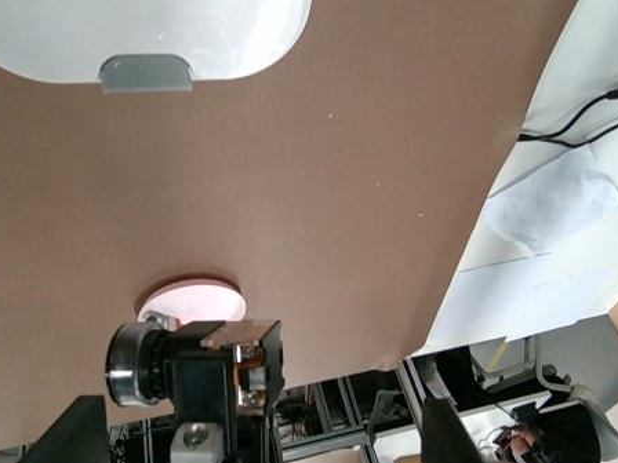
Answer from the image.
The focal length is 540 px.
[INFO] sensor-to-point at [279, 168] distance (m): 0.71
[INFO] farther from viewpoint the point at [574, 174] vs the point at [546, 112]: point at [574, 174]
[INFO] camera-to-point at [155, 389] distance (m): 0.32
